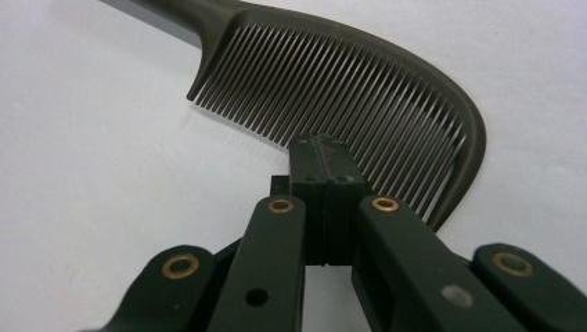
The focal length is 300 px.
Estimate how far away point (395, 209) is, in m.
0.071
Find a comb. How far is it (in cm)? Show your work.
Location: (301, 76)
Edges: (276, 141), (338, 23)
Apparent size = sqrt((338 - 276)**2 + (141 - 23)**2) = 133 px
Real size ~ 5.1 cm
Depth = focal length * real size / apparent size = 300 * 5.1 / 133 = 11.5 cm
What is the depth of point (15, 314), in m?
0.126
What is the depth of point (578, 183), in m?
0.089
